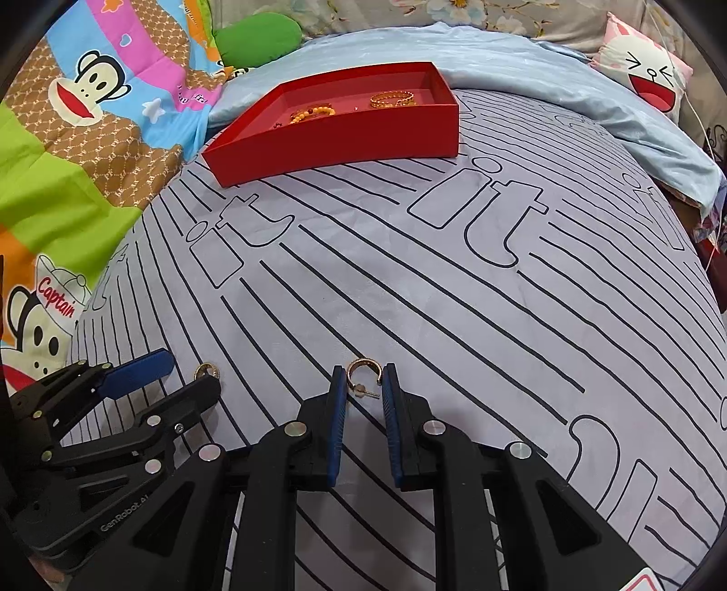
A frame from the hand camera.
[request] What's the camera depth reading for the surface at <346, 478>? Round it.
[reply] roughly 0.11 meters
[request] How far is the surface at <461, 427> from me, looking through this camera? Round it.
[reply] roughly 0.11 meters
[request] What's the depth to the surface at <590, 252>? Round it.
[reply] roughly 0.14 meters
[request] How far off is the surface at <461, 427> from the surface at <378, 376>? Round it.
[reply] roughly 0.05 meters
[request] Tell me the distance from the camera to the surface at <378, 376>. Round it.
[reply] roughly 0.13 meters
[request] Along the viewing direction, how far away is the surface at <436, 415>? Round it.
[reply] roughly 0.12 meters
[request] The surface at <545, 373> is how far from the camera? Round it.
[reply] roughly 0.11 meters
